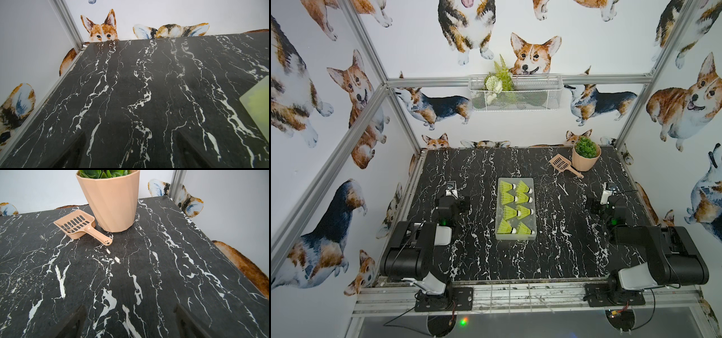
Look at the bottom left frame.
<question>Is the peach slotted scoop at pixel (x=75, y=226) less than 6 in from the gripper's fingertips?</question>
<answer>No</answer>
